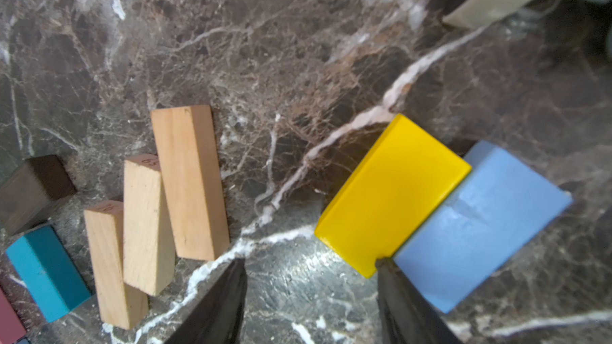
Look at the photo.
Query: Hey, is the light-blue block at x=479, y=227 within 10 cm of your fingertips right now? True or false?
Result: true
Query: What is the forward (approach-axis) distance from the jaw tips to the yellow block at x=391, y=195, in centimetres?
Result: around 0.8 cm
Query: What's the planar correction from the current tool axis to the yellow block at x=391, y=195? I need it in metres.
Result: right 0.031 m / up 0.031 m
